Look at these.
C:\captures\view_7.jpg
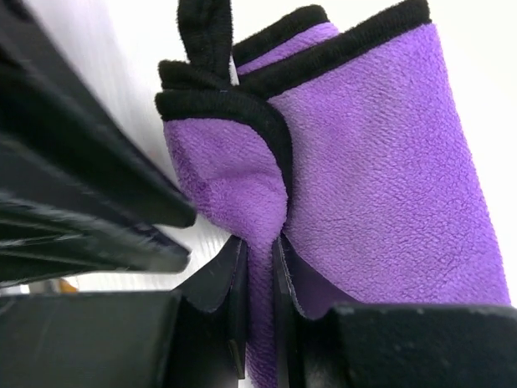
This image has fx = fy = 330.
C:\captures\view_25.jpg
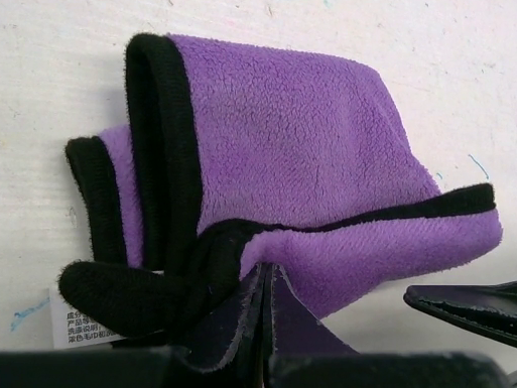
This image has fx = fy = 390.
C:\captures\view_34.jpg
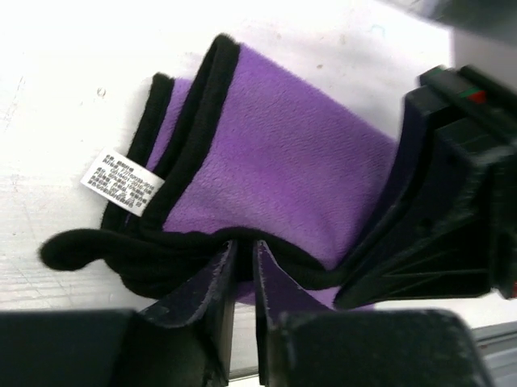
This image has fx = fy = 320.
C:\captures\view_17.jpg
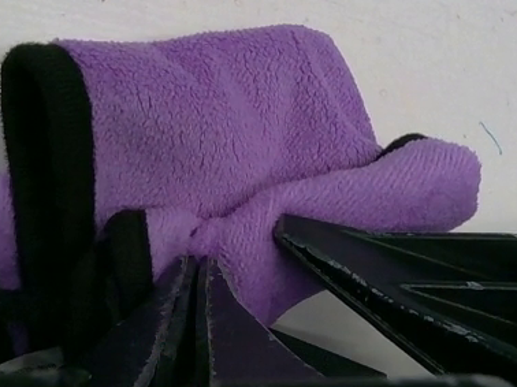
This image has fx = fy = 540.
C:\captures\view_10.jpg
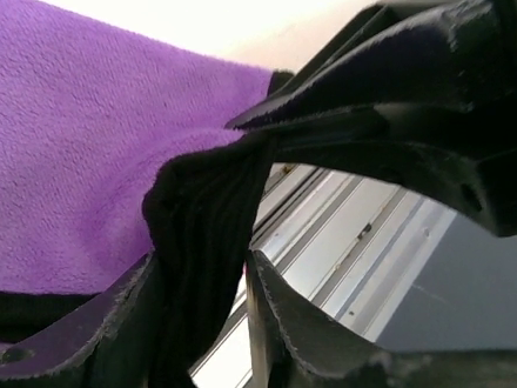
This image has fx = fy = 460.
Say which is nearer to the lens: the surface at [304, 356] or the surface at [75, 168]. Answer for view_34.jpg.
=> surface at [304, 356]
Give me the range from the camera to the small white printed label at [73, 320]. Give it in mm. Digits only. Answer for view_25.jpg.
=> 129
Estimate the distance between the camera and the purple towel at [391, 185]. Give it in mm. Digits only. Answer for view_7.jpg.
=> 122
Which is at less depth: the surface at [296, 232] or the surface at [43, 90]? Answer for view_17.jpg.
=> surface at [43, 90]
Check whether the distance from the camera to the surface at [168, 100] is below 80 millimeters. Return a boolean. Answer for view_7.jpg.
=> false
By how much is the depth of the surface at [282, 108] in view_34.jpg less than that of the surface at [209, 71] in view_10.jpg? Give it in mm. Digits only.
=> 48
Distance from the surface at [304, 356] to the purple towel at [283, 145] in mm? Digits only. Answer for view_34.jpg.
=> 143
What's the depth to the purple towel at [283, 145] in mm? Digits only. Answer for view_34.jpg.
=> 169
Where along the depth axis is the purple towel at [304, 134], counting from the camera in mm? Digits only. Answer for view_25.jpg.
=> 154
